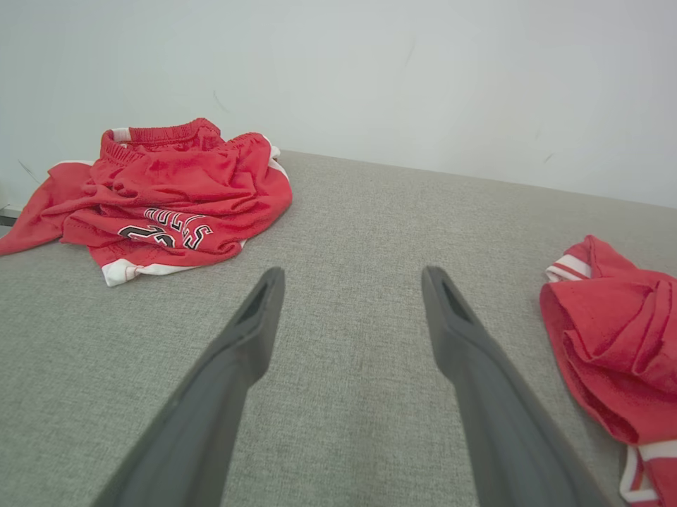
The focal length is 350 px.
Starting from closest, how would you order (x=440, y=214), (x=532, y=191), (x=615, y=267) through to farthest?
(x=615, y=267) → (x=440, y=214) → (x=532, y=191)

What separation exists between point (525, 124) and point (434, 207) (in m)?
0.35

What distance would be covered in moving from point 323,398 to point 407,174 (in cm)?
31.9

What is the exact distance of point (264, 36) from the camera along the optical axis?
53.9 cm

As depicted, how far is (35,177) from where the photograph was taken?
724 millimetres

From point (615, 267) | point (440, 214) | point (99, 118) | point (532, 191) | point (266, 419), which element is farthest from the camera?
point (99, 118)

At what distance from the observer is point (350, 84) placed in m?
0.56

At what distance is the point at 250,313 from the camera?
0.09m

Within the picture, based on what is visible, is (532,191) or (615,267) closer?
(615,267)

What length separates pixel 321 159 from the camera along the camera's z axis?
1.456 ft

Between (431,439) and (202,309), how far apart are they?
15.4 cm

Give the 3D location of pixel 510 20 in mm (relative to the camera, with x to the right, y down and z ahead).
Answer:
(250, -340, 483)

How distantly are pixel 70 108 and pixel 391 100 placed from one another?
1.949 ft

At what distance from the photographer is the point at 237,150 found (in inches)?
13.68

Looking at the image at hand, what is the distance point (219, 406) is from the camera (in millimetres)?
66

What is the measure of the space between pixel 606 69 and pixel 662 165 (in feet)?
0.67

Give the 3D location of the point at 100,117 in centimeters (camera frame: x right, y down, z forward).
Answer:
(-44.3, -25.4, 63.9)

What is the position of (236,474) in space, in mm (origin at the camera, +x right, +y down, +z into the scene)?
(-47, 102, 150)

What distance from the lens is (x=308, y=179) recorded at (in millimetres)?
375

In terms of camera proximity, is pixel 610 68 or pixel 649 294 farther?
pixel 610 68

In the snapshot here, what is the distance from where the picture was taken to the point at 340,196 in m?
0.34

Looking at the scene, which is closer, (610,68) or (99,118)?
(610,68)

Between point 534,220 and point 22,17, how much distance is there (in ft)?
2.79
